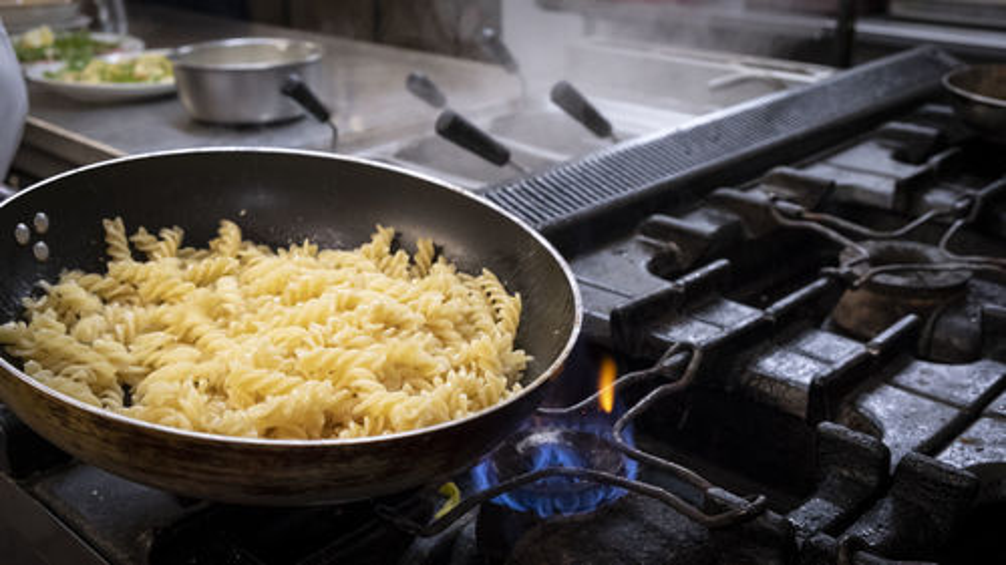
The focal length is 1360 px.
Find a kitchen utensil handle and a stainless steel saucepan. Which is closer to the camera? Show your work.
Kitchen utensil handle: at (471, 137), depth ≈ 171.9 cm
Stainless steel saucepan: at (250, 79), depth ≈ 203.5 cm
Depths: 171.9 < 203.5
Closer: kitchen utensil handle
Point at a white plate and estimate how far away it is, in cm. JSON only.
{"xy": [103, 87], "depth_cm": 219.3}
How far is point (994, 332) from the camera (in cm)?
153.9
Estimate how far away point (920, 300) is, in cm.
161.4
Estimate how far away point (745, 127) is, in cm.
194.1
